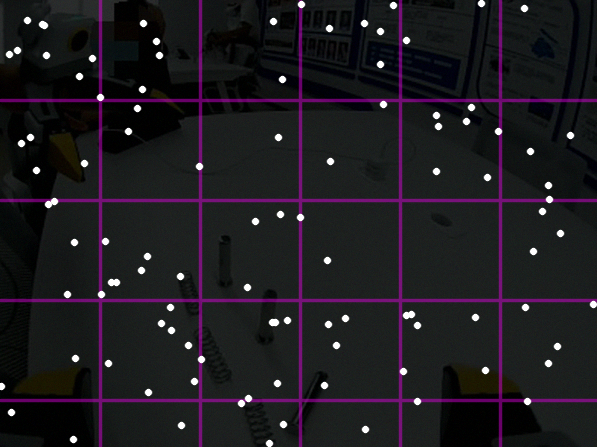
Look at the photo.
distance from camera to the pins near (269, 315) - 25.6 cm
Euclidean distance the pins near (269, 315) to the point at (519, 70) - 222.3 cm
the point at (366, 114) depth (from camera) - 116.3 cm
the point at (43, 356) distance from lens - 20.3 cm
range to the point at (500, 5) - 145.0 cm
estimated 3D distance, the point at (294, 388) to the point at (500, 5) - 241.9 cm
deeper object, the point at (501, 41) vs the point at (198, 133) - the point at (501, 41)
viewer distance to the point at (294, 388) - 23.8 cm
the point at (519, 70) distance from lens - 153.9 cm
